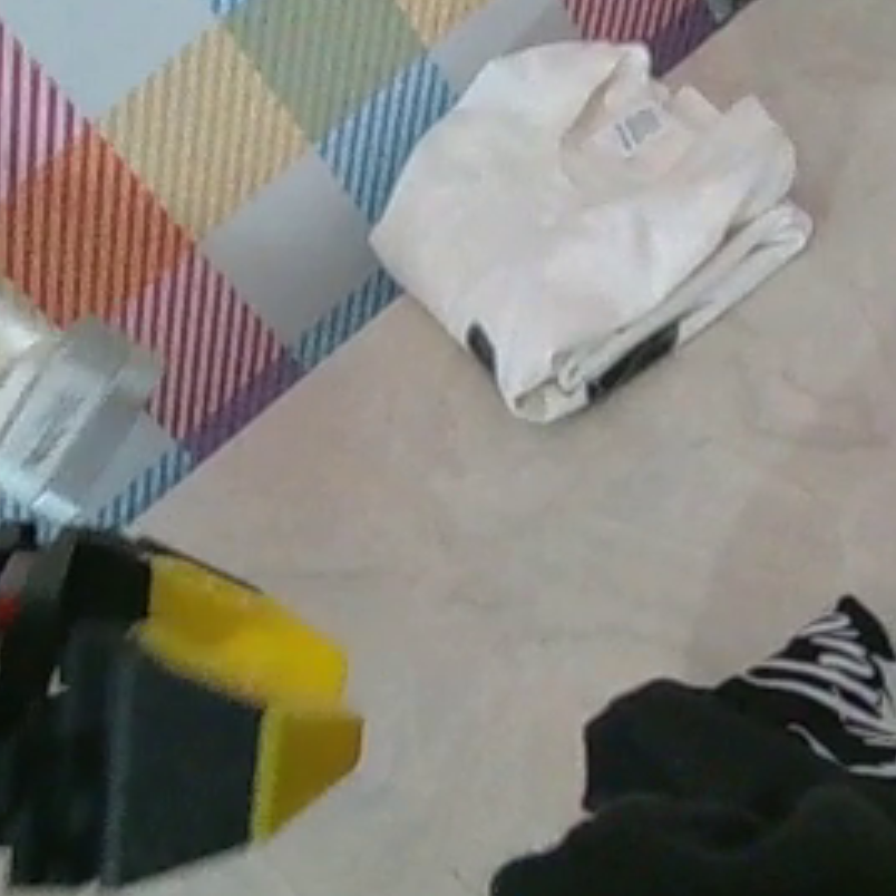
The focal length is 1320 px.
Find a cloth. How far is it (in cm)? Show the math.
Location: (583, 215)
Opposite edges: (446, 323), (708, 105)
Apparent size = sqrt((708 - 446)**2 + (323 - 105)**2) = 341 px
True size ~ 17.1 cm
Depth = focal length * true size / apparent size = 1320 * 17.1 / 341 = 66.2 cm
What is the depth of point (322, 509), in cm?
66.2
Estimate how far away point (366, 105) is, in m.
0.752
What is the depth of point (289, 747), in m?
0.306
